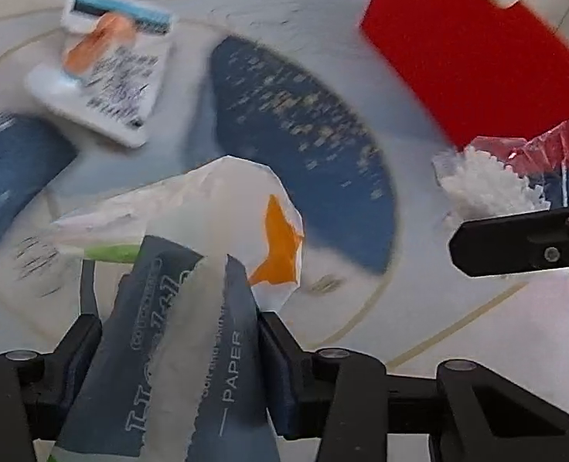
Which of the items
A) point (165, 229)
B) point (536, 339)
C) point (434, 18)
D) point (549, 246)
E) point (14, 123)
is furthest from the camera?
point (434, 18)

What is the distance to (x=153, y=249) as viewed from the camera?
12.3 centimetres

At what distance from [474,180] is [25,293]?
0.602 feet

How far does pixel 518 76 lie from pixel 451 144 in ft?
0.247

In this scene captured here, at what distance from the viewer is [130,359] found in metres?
0.109

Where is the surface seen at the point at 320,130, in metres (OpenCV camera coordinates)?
(0.023, -0.061, 0.353)

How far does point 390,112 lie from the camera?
38.8 cm

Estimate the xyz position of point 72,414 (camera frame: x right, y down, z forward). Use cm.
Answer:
(-3.8, 3.5, 9.9)

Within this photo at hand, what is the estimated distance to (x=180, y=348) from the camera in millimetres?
114

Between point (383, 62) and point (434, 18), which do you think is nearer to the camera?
point (434, 18)

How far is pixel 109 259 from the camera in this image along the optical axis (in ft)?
0.414

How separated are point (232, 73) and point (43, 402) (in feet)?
0.979

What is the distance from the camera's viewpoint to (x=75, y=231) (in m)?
0.132

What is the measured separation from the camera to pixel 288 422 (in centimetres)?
10.3

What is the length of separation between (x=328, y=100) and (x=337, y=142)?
40 millimetres

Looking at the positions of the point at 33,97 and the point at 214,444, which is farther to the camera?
the point at 33,97

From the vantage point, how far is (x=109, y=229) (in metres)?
0.129

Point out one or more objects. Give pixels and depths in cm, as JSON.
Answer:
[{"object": "tissue pack", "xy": [183, 293], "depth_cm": 11.9}, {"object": "red box", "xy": [478, 54], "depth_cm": 35.1}, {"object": "orange spout", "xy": [105, 69], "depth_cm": 30.3}]
